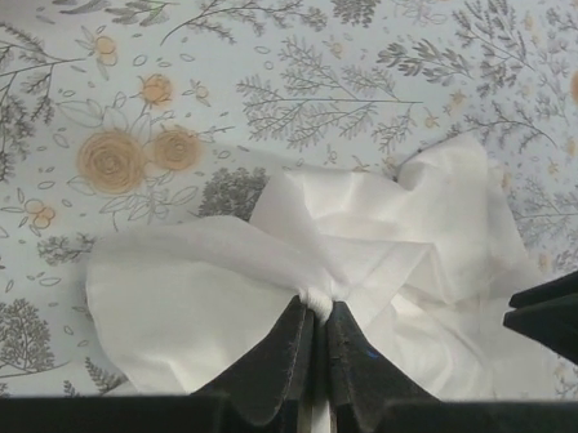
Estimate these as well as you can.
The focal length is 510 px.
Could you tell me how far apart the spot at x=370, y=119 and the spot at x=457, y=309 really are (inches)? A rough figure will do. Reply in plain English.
Between the spot at x=370, y=119 and the spot at x=457, y=309, the distance is 7 inches.
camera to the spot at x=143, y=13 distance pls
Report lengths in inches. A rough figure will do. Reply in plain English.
The camera depth at the spot at x=143, y=13 is 13 inches.
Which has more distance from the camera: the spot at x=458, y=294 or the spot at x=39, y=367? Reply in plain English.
Between the spot at x=39, y=367 and the spot at x=458, y=294, the object deeper in the scene is the spot at x=458, y=294.
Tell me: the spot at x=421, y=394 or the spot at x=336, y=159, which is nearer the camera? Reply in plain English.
Between the spot at x=336, y=159 and the spot at x=421, y=394, the nearer to the camera turns out to be the spot at x=421, y=394.
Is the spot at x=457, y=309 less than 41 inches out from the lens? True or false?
true
